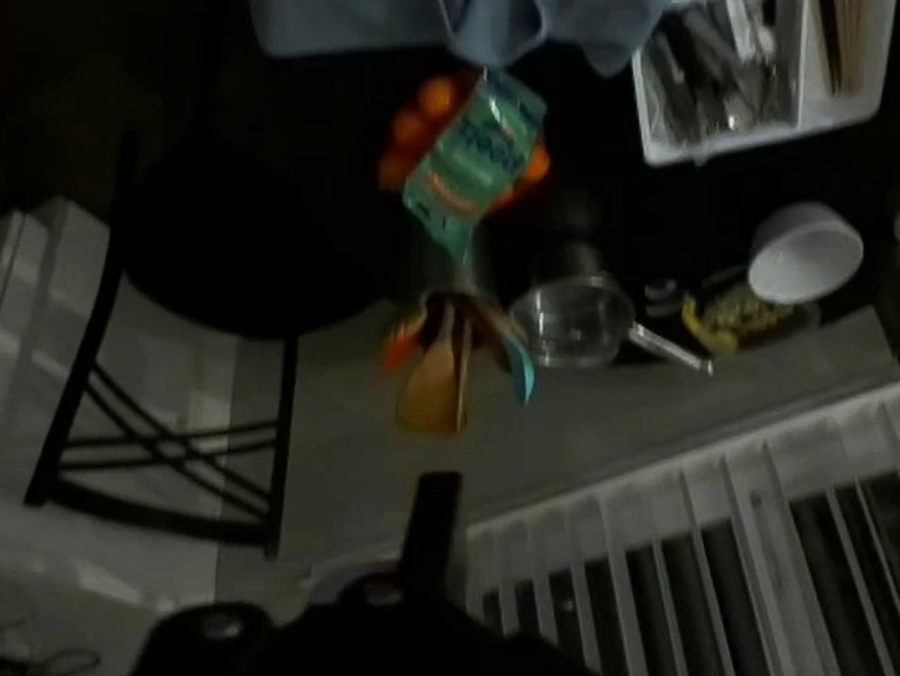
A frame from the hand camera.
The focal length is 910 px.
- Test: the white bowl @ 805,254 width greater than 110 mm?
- yes
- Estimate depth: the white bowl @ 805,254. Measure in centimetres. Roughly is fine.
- Around 124 cm.
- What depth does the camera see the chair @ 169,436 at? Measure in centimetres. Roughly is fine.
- Estimated at 187 cm.
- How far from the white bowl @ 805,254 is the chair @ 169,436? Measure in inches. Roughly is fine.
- About 52 in apart.
